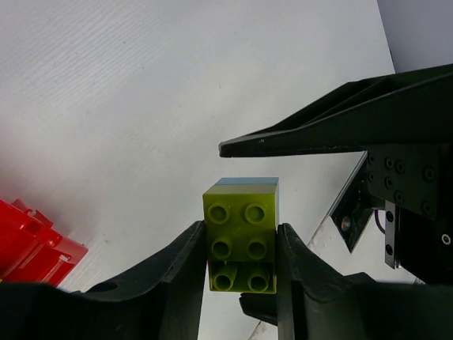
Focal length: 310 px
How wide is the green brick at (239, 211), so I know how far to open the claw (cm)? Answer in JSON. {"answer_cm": 3.0}
